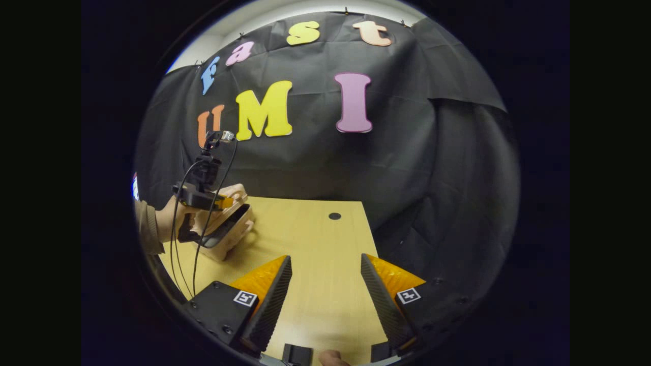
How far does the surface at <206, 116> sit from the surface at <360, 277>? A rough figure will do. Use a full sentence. From the surface at <360, 277> to the surface at <206, 116> it is 131 cm.
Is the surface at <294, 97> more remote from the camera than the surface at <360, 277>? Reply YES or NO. YES
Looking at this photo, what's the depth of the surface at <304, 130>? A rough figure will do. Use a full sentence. The camera is separated from the surface at <304, 130> by 69 cm.
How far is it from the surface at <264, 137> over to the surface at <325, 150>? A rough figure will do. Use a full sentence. A string stretched from the surface at <264, 137> to the surface at <325, 150> would measure 32 cm.
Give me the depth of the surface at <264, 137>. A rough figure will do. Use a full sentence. The surface at <264, 137> appears at a camera distance of 73 cm.
